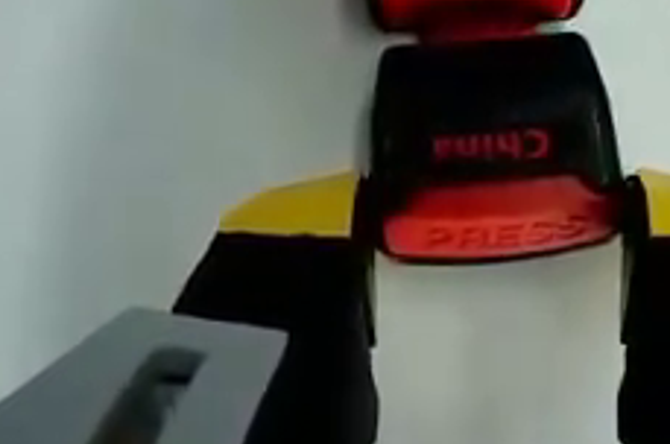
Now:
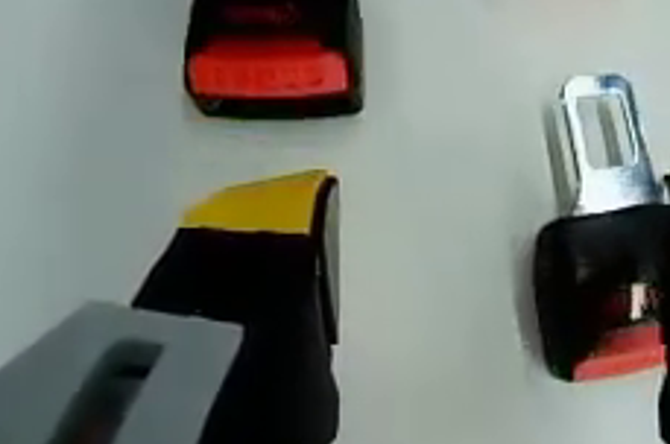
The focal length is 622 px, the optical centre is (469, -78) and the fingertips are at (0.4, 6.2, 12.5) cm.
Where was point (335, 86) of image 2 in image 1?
[596, 233]
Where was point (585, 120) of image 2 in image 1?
out of view
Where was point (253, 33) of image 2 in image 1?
[483, 177]
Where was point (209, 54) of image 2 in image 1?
[421, 210]
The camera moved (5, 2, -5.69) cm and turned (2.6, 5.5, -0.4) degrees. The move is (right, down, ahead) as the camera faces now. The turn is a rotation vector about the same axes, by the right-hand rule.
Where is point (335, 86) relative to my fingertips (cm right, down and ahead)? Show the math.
Match in image 1: (596, 233)
Lens distortion: noticeable, but triangulation still works here
With the camera's turn undone = (596, 233) rotated by (-2.6, -5.5, 0.4) degrees = (535, 265)
Disparity in x = 535 - 335 = 200 px
Pixels from centre = 535 - 469 = 66 px
Depth = (focal length * move right - pixels from centre * move ahead) / disparity = (622 * 5 - 66 * (-5.69)) / 200 = (3110 - (-375.54)) / 200 = 3485.54 / 200 = 17.4 cm
Right of the camera: about -3.9 cm
Down from the camera: about 4.8 cm
From the fingertips = (right, down, depth) - fingertips = (-3.9, 4.8, 17.4) - (0.4, 6.2, 12.5) = (-4.3, -1.4, 4.9) cm
Between the fingers? no
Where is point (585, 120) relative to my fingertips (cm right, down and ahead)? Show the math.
Match in image 1: out of view, so can't triangulate
Depth: about 18.3 cm
Right of the camera: about 3.6 cm
Down from the camera: about 6.1 cm
From the fingertips = (right, down, depth) - fingertips = (3.6, 6.1, 18.3) - (0.4, 6.2, 12.5) = (3.2, -0.1, 5.8) cm
Between the fingers? no
